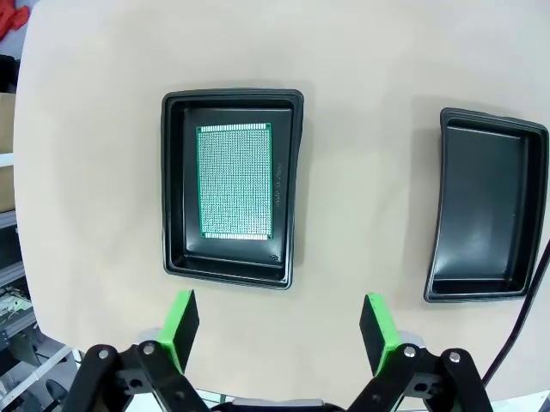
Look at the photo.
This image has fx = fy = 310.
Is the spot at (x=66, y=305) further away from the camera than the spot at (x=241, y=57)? Yes.
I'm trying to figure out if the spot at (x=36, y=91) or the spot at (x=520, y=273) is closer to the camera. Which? spot at (x=520, y=273)
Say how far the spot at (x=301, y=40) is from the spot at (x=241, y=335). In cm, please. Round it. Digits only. 33
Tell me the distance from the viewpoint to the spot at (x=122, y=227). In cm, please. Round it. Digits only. 35
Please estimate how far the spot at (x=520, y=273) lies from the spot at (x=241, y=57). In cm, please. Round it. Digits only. 39
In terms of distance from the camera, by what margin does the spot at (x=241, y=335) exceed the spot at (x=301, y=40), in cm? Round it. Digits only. 7
